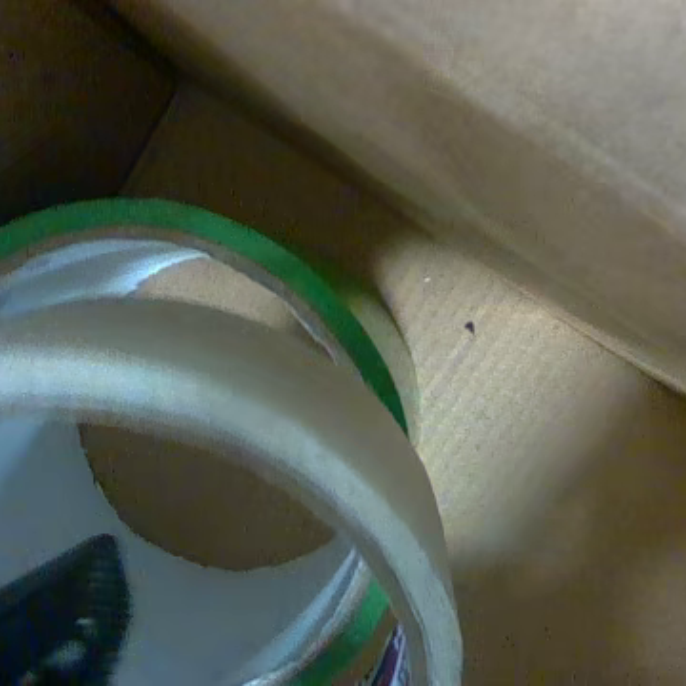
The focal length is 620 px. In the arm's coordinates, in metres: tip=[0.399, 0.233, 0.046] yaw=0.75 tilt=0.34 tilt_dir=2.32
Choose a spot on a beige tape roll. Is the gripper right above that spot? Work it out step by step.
Beige tape roll: pixel (159, 368)
Going straight down, the gripper lands at: (416, 567)
Gap right in the picture ≈ -0.027 m
Gap up in the picture ≈ 0.034 m
Picture right, in the arm's axes = (cos(yaw), sin(yaw)) = (cos(0.75), sin(0.75)) = (0.732, 0.682)
Picture up, in the arm's axes = (-sin(yaw), cos(yaw)) = (-0.682, 0.732)
Move = gap right × picture right + gap up × picture up = -0.027 × (0.732, 0.682) + 0.034 × (-0.682, 0.732) = (-0.043, 0.006) m
Goal = tip + move = (0.399, 0.233) + (-0.043, 0.006) = (0.356, 0.239) m
Length of the move = √((-0.043)² + 0.006²) = 0.043 m
Lined up (within 0.02 m)? 0.043 ≥ 0.02, so no
